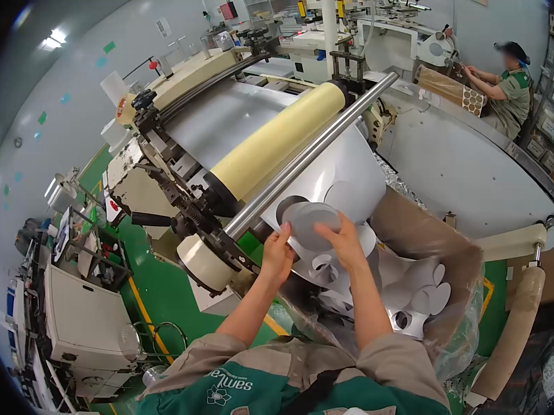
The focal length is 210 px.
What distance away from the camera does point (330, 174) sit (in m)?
0.478

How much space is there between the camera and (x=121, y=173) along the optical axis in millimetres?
458

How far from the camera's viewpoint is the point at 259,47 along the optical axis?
1.691ft

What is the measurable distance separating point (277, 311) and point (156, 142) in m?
1.178

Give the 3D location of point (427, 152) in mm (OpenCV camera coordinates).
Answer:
(499, -186, 567)

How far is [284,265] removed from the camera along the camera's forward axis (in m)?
0.396

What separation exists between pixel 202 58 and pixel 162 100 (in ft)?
1.220

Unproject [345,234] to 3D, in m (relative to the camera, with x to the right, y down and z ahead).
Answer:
(0.126, 0.049, 0.379)

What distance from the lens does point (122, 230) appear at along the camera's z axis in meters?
2.188

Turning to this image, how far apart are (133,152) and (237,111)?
1.126ft

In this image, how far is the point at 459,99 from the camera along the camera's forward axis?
96.1cm

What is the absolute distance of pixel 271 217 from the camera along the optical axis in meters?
0.428

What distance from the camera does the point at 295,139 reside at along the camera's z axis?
41.2 cm

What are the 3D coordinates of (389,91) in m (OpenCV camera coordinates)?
(0.347, -0.368, 0.532)

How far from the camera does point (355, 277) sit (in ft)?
1.182
